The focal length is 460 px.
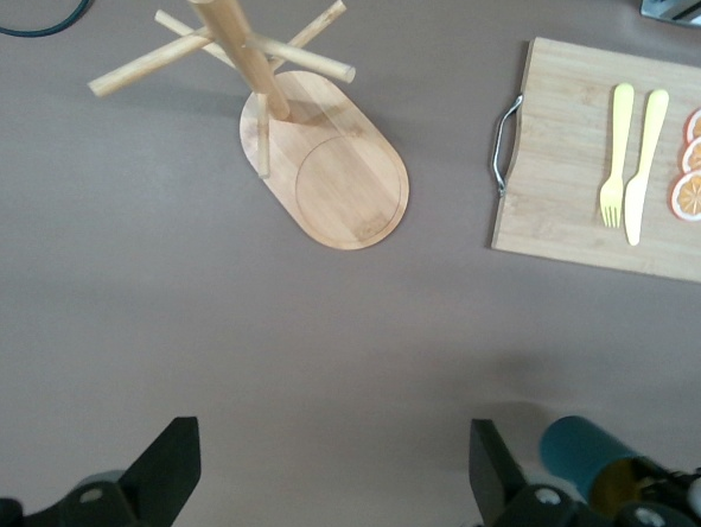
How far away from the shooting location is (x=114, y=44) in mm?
520

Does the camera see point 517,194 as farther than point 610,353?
No

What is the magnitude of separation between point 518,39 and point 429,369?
1.305ft

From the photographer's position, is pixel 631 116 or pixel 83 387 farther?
pixel 83 387

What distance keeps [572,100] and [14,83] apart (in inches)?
24.59

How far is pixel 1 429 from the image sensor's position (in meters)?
0.558

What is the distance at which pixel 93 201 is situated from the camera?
0.535 metres

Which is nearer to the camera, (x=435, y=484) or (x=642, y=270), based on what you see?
(x=642, y=270)

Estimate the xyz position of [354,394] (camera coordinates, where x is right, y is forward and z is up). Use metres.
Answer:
(0.005, 0.557, -0.160)

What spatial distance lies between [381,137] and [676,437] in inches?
20.79

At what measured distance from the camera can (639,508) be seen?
96 mm

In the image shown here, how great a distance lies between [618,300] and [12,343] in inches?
28.70

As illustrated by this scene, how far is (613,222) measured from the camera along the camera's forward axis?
1.702 feet

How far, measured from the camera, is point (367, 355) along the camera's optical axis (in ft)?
1.814

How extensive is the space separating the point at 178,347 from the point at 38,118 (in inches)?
11.91

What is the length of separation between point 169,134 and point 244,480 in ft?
1.388

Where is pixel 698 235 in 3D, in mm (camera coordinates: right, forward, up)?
(412, 529, 33)

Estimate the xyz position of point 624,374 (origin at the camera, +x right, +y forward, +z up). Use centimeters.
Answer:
(34.1, 55.7, -13.8)

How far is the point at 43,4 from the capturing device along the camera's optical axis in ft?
1.692

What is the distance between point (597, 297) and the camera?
1.799 feet

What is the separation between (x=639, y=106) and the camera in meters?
0.511
